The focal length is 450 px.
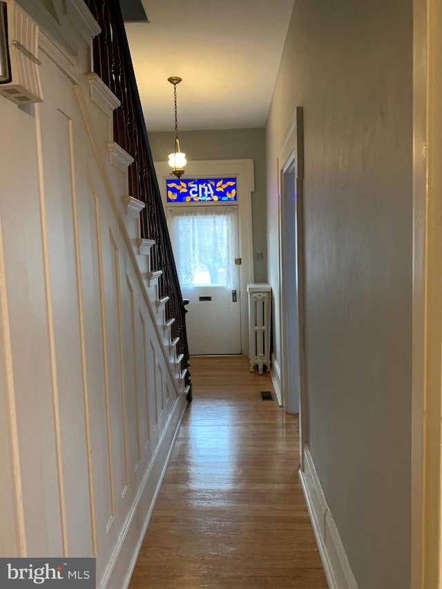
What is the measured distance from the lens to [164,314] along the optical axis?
113 inches

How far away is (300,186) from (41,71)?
4.91 feet

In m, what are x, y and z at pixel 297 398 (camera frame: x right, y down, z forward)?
(0.60, 0.82, 3.50)

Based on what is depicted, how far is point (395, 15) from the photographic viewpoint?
3.22 ft

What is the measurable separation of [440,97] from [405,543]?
2.97 ft

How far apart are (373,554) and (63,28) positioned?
173 cm

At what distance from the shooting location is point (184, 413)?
3.52m

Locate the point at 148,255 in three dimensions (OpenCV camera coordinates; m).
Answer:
(-0.38, -0.20, 2.34)

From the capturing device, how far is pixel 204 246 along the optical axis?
528 centimetres

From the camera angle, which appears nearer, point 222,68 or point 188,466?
point 188,466

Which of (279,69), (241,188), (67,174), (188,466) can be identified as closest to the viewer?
(67,174)

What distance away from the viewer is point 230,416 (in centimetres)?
349

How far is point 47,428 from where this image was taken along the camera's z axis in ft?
3.64

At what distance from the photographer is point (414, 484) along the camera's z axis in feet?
2.68

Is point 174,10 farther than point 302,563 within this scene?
Yes

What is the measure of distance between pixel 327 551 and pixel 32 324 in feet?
4.94

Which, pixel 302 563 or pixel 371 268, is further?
pixel 302 563

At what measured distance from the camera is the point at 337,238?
1578 millimetres

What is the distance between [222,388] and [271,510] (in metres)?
1.97

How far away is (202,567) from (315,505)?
59cm

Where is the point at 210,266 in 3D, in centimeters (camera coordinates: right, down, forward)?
(-12, -33, 533)

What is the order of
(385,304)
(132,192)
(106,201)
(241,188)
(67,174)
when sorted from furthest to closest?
(241,188) > (132,192) > (106,201) > (67,174) > (385,304)

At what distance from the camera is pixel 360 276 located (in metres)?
1.30
